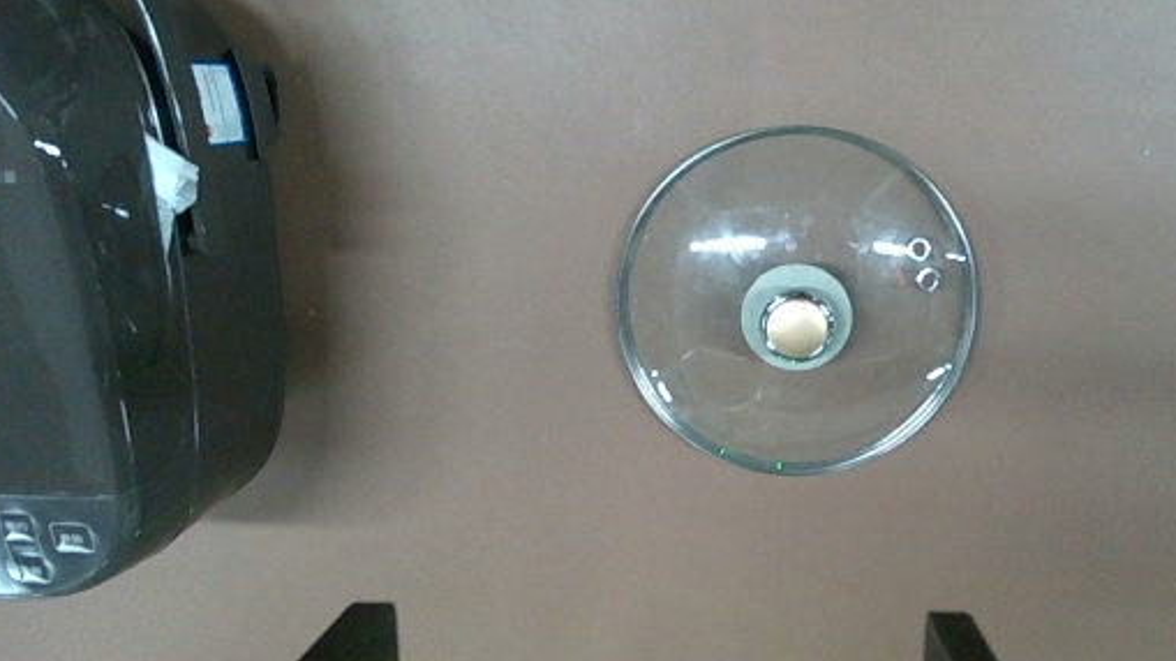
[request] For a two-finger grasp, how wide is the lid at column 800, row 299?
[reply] 239 mm wide.
